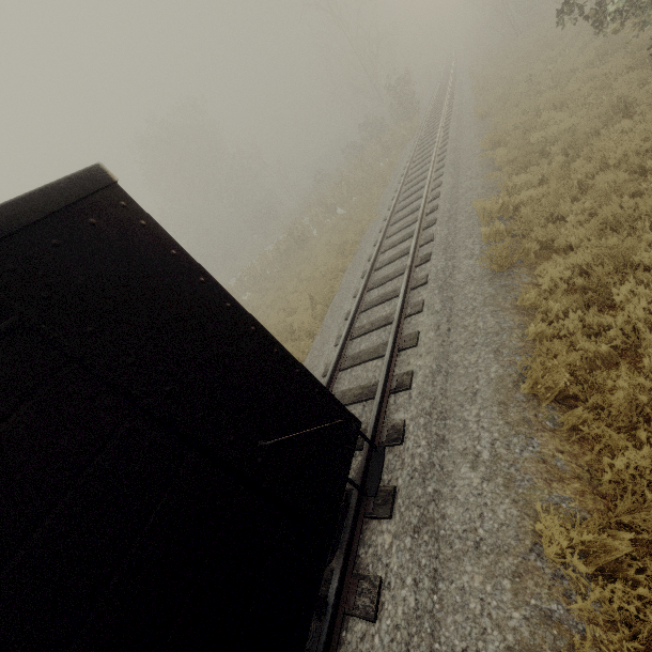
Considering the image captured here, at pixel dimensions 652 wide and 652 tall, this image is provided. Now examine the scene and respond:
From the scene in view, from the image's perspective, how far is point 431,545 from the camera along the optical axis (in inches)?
153

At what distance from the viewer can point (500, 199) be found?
832cm

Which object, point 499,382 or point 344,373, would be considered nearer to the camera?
point 499,382

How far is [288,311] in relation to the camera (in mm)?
14405

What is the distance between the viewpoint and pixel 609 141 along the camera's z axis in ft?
23.2

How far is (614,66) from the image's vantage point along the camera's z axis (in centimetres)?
1062

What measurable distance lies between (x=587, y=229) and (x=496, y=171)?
5668 mm

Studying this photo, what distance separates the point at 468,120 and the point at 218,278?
30389 mm

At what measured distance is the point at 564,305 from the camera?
17.6 ft

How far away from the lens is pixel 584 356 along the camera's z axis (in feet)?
15.0

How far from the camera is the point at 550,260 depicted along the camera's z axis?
22.3ft

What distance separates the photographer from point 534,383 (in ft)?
14.8

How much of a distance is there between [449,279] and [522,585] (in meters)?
5.68

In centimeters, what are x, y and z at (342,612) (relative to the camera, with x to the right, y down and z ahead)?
(18, 317, 381)

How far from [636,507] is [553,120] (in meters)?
11.2

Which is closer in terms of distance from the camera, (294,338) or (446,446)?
(446,446)

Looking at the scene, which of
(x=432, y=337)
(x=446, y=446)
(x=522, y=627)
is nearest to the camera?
(x=522, y=627)

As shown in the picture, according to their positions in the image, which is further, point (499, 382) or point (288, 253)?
point (288, 253)

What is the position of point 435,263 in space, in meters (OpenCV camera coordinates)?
(2.66, -1.53, 8.37)

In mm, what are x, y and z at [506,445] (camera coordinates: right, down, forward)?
(2200, 1455, 4237)

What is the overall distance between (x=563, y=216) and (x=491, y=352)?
156 inches

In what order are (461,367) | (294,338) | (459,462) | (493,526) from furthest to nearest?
(294,338), (461,367), (459,462), (493,526)
